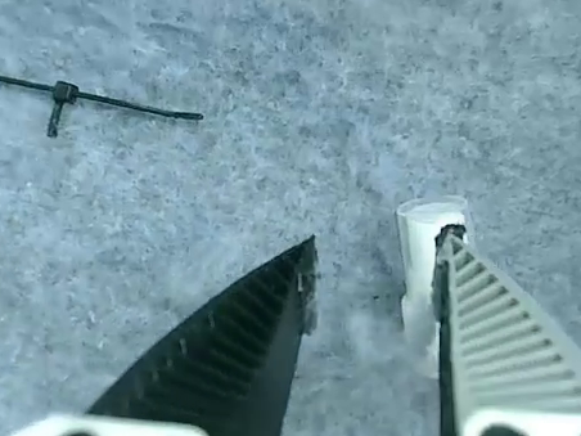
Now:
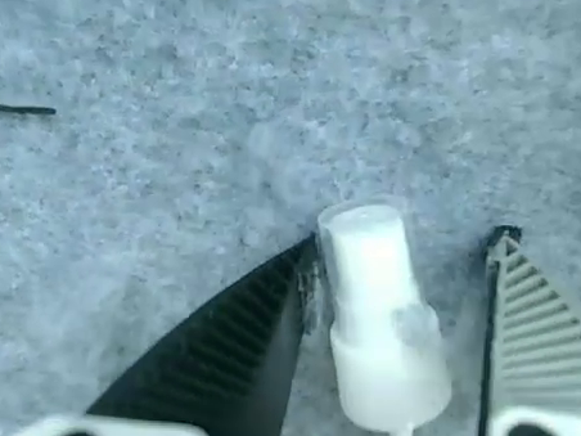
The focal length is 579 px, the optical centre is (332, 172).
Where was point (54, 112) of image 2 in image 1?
[201, 117]
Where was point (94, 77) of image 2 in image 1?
[231, 93]
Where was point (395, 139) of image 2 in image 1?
[460, 152]
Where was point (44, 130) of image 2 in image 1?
[187, 132]
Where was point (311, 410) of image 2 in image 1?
[377, 376]
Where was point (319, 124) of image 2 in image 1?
[403, 137]
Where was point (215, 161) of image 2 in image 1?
[319, 163]
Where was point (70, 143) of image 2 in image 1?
[206, 143]
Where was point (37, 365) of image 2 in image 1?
[155, 328]
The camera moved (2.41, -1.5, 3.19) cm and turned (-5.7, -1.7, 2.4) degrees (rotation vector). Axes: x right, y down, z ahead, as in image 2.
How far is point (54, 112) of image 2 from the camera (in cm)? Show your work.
Match in image 1: (201, 117)
Lens distortion: small
Corrected for the turn = (201, 117) rotated by (5.7, 1.7, -2.4) degrees = (214, 64)
Parallax in x = 214 - 54 = 160 px
Pixels from centre = 214 - 332 = -118 px
Depth = (focal length × move right - pixels from centre × move ahead) / parallax = (579 × 2.41 - (-118) × 3.19) / 160 = (1395.39 - (-376.42)) / 160 = 1771.81 / 160 = 11.1 cm
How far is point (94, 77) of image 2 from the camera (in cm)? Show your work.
Match in image 1: (231, 93)
Lens distortion: small
Corrected for the turn = (231, 93) rotated by (5.7, 1.7, -2.4) degrees = (242, 38)
Parallax in x = 242 - 94 = 148 px
Pixels from centre = 242 - 332 = -90 px
Depth = (focal length × move right - pixels from centre × move ahead) / parallax = (579 × 2.41 - (-90) × 3.19) / 148 = (1395.39 - (-287.1)) / 148 = 1682.49 / 148 = 11.4 cm
